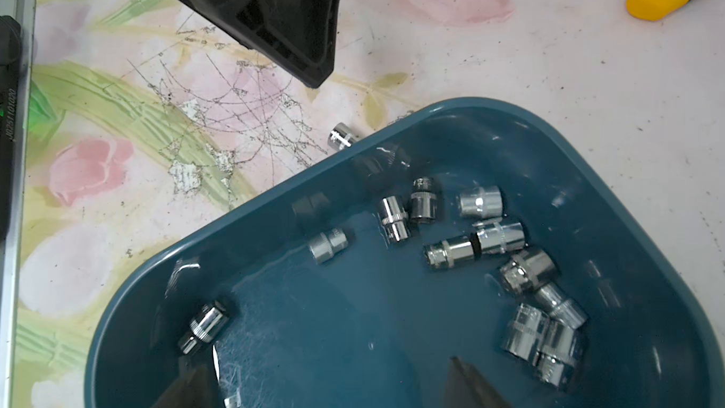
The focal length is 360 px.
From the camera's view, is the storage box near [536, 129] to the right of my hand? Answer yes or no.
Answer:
Yes
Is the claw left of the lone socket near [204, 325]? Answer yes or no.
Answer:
No
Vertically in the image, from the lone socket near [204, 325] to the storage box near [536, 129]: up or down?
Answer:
up
